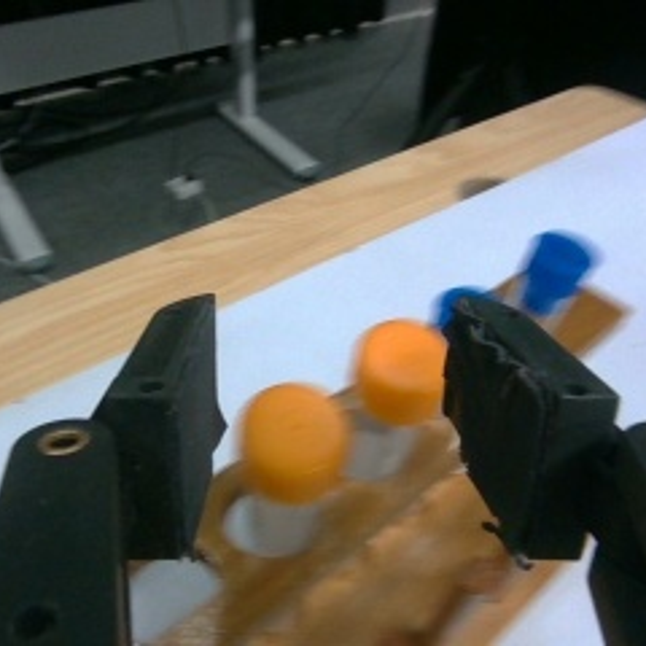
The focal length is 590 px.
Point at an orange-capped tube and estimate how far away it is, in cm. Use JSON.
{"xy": [399, 351], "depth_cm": 12.1}
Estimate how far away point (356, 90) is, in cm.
201.6
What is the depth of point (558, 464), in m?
0.072
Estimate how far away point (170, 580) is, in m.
0.200
